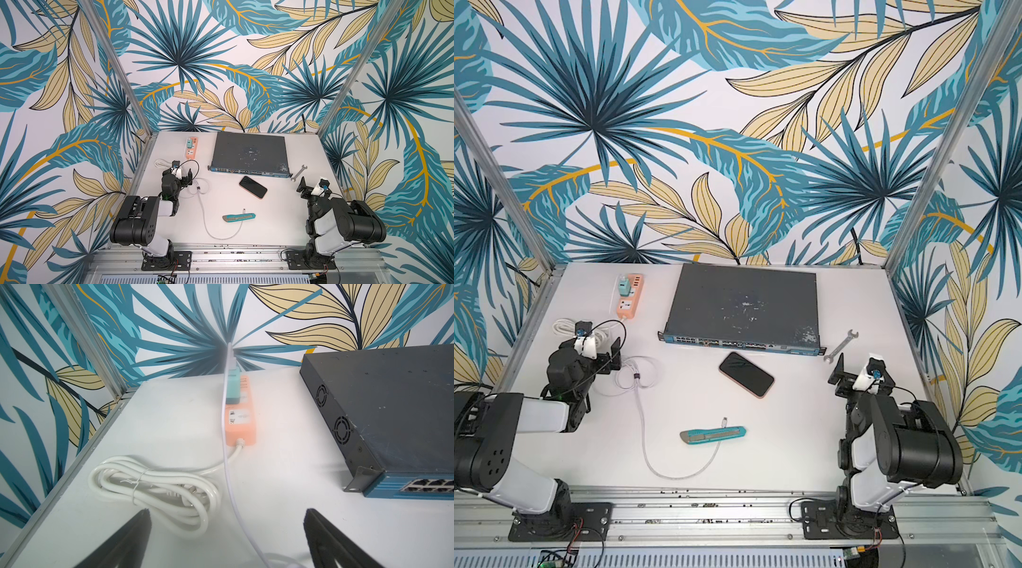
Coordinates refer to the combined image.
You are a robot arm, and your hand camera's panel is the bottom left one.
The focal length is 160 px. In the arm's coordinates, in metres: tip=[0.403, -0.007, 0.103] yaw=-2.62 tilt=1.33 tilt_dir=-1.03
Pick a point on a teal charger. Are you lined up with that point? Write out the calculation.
Teal charger: at (232, 389)
Spot straight below the gripper: (232, 556)
Gap right in the image ≈ 0.008 m
Gap up in the image ≈ 0.183 m
Image right, in the arm's axes = (cos(yaw), sin(yaw)) = (cos(-2.62), sin(-2.62)) = (-0.867, -0.498)
Image up, in the arm's axes = (-sin(yaw), cos(yaw)) = (0.498, -0.867)
Move = gap right × image right + gap up × image up = 0.008 × (-0.867, -0.498) + 0.183 × (0.498, -0.867) = (0.084, -0.163) m
Target = tip + move = (0.403, -0.007) + (0.084, -0.163) = (0.487, -0.170) m
Distance to move = √(0.084² + (-0.163)²) = 0.183 m
Lined up (within 0.02 m)? 0.183 ≥ 0.02, so no
